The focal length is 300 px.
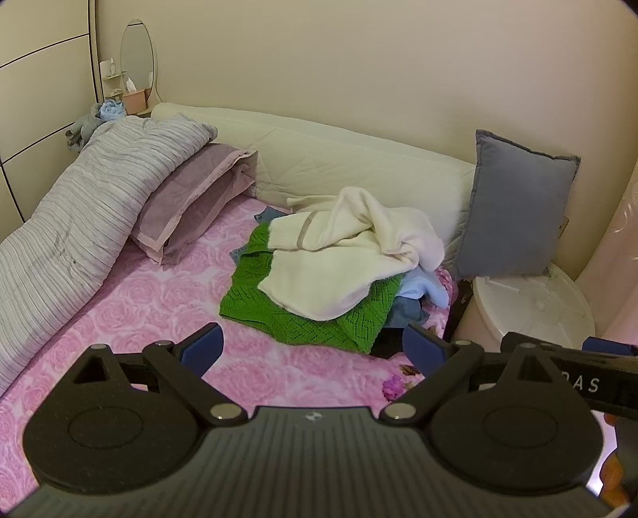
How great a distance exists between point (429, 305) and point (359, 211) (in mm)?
308

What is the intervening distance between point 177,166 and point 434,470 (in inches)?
37.44

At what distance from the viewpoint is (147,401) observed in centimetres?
6.1

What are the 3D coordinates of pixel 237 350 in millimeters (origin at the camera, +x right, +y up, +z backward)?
(-162, -196, -635)

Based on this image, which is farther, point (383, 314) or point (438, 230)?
point (438, 230)

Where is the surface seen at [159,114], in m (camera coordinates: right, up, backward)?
(-0.695, 0.677, -1.149)

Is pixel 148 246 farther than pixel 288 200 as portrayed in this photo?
No

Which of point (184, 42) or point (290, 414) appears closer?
point (290, 414)

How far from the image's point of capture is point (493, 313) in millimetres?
688

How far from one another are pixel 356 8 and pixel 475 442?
1.099 m

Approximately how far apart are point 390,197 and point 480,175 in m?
0.270

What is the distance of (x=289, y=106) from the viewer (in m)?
1.041

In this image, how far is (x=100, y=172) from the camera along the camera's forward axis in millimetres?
765

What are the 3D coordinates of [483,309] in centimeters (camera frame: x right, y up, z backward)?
(46.1, -12.9, -70.4)

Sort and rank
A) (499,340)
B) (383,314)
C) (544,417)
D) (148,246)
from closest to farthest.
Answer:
(544,417) < (383,314) < (499,340) < (148,246)

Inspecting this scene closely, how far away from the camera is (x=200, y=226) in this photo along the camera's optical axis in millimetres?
898

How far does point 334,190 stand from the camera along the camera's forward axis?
890mm

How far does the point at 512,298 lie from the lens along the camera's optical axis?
0.733m

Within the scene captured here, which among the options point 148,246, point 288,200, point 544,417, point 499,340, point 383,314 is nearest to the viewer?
point 544,417

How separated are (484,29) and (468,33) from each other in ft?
0.184

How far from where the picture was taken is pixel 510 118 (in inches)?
27.89

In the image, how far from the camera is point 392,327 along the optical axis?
1.926 ft

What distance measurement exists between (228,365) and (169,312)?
0.739 feet
